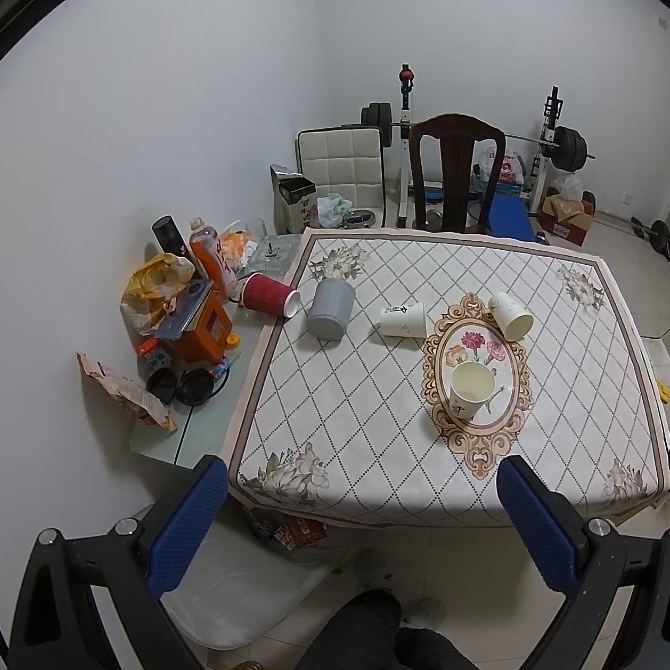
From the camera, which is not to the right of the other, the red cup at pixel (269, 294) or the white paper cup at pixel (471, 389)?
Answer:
the red cup
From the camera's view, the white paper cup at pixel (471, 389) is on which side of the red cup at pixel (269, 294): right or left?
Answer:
right
